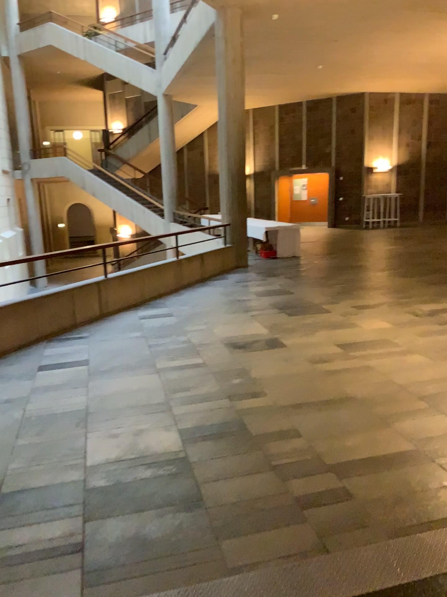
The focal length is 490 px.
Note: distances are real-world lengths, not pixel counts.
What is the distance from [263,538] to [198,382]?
191cm

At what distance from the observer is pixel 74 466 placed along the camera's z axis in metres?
2.90

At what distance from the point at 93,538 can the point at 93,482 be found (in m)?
0.46

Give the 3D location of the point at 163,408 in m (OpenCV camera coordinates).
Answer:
(-0.44, 0.85, 3.64)

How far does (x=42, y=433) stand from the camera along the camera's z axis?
330cm

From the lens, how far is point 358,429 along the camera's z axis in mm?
3232

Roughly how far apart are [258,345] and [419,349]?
1527 millimetres

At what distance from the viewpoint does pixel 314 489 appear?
262 centimetres

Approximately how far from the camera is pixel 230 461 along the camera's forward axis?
2908mm

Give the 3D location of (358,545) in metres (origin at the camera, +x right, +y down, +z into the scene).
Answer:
(0.60, 1.12, 2.19)

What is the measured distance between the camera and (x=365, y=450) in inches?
117

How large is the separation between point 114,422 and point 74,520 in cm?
103

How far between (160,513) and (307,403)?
152 centimetres

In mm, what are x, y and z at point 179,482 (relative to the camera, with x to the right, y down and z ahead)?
(-238, 1048, 2723)

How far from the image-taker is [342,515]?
2.41 m

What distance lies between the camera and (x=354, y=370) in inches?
167

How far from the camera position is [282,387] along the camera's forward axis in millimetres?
3943
